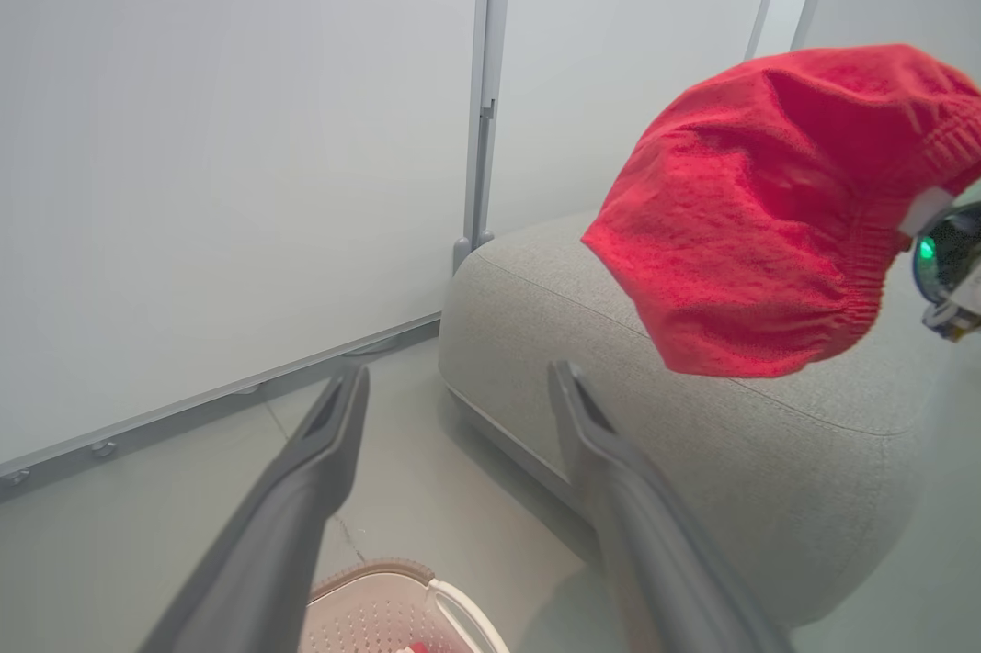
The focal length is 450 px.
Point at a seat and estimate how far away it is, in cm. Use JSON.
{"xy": [704, 433], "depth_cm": 40.2}
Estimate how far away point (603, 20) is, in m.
0.957
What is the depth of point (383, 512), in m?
0.633
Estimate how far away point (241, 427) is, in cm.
76.6
